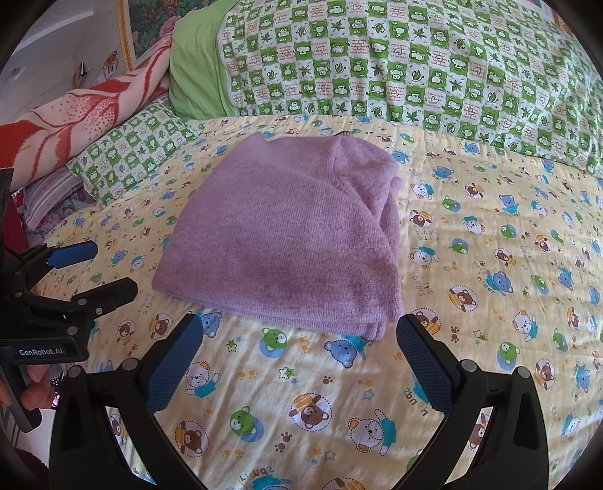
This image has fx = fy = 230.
Which is the more faraway one, the spot at (221, 396) or the spot at (481, 248)?
The spot at (481, 248) is the farther one.
Is the distance from the camera to the spot at (277, 101) greater than the distance to the spot at (387, 346)? (yes/no)
yes
Camera-to-spot at (305, 302) range?
I'd estimate 16.3cm.
Which has the larger depth value, the spot at (190, 259) or the spot at (487, 337)?
Probably the spot at (190, 259).
What is the true 3D distance from the spot at (221, 396) to the spot at (277, 101)?
I'd say 57.6cm.
